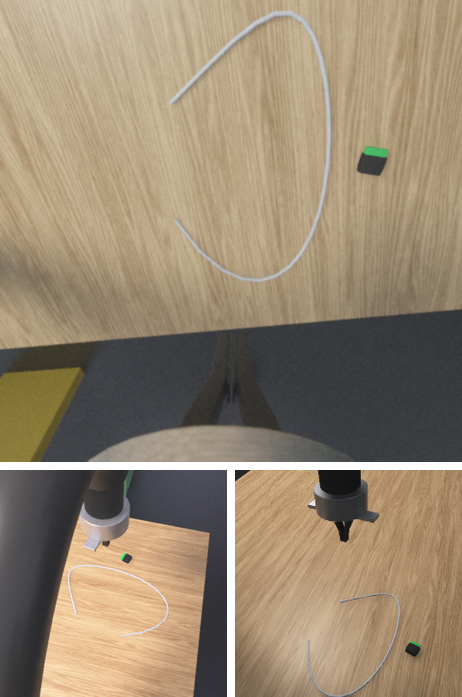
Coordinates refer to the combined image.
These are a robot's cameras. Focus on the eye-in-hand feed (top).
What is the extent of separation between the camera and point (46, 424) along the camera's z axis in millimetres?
1483

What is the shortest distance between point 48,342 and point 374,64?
57.2 centimetres

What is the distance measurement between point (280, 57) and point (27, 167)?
298mm

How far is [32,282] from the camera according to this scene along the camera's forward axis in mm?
446

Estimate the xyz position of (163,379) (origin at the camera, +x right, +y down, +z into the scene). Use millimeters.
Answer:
(-376, 823, 1774)

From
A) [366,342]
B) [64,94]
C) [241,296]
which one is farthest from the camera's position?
[366,342]

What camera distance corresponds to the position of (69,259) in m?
0.42

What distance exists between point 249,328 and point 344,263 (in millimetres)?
1232

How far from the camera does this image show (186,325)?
0.47 meters

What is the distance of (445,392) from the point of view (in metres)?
1.72

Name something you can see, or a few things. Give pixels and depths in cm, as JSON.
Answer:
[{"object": "plug", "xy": [372, 161], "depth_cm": 33.0}]

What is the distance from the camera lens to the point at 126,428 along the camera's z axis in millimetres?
2019

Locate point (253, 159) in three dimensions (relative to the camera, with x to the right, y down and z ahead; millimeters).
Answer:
(24, -77, 348)

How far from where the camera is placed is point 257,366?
1688 millimetres

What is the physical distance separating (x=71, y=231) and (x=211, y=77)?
0.827 ft

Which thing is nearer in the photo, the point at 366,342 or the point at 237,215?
the point at 237,215

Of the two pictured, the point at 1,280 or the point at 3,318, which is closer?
the point at 1,280

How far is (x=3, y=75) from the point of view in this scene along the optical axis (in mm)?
319
